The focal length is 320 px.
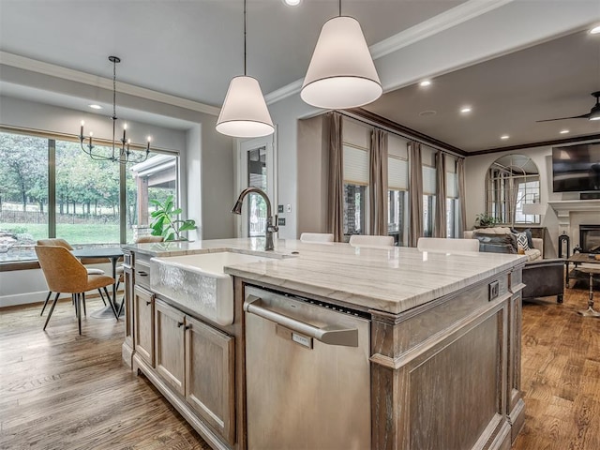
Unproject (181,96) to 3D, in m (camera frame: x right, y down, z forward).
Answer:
(-1.77, -1.92, 4.72)

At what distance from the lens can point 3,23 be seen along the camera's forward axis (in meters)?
2.93

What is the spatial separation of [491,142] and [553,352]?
560 cm

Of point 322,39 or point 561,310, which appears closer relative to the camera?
point 322,39

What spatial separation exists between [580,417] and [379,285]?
185 centimetres

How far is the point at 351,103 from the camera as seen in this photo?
2.04 metres

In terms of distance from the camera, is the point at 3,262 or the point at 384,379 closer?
the point at 384,379

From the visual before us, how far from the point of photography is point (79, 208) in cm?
468

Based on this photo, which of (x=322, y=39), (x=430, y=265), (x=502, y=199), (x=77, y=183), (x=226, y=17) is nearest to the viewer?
(x=430, y=265)

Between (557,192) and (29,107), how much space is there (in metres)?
9.51

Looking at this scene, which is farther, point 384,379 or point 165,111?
point 165,111

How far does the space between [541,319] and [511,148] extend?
5.27 metres

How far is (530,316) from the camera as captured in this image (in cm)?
368

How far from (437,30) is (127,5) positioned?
2753 mm

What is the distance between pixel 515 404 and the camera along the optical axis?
1.67 m

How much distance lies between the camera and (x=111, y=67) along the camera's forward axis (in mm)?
3771

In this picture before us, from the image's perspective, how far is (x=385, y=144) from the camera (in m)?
5.45

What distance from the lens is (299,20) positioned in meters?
2.88

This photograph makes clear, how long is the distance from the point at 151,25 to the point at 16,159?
2.81 meters

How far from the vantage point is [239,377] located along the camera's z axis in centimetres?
131

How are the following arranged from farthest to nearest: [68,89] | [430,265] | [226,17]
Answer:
[68,89], [226,17], [430,265]

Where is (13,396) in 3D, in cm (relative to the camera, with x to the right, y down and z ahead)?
(-183, 109, 202)

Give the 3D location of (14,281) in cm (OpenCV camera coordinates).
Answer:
(-369, 73, 410)
